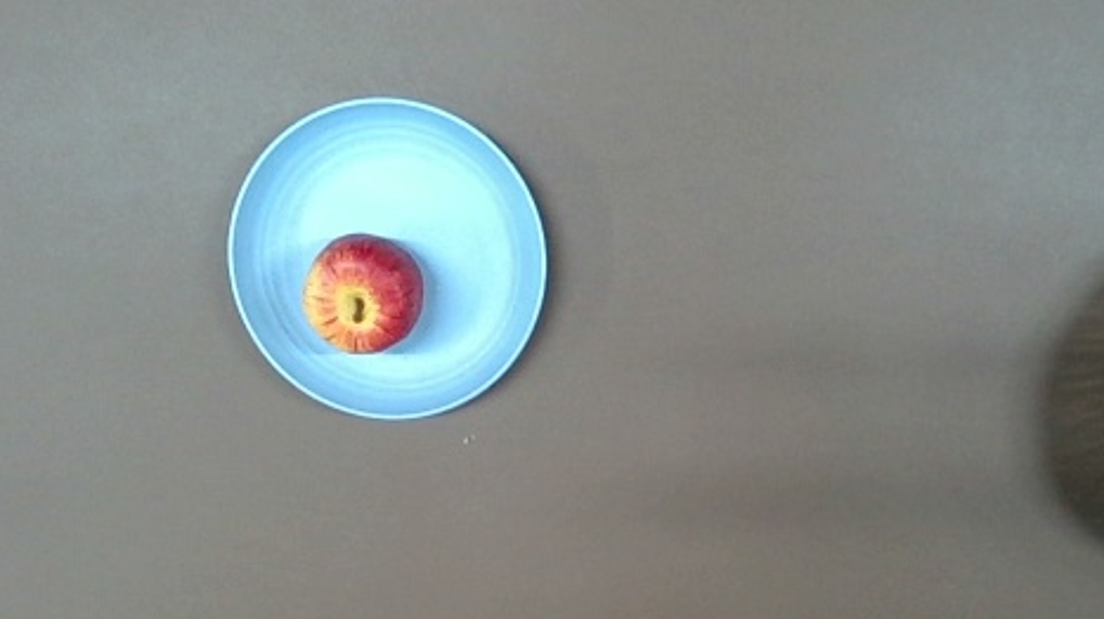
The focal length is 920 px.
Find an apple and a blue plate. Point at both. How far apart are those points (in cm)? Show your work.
Apple: pixel (362, 294), depth ≈ 53.5 cm
Blue plate: pixel (400, 171), depth ≈ 57.6 cm
Offset across the image ≈ 8.5 cm
Depth offset = 57.6 - 53.5 = 4.1 cm
Total distance = √(offset across the image² + depth offset²) = √(8.5² + 4.1²) = 9.4 cm
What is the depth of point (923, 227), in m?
0.60
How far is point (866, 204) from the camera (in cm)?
59.9
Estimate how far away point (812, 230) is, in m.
0.60
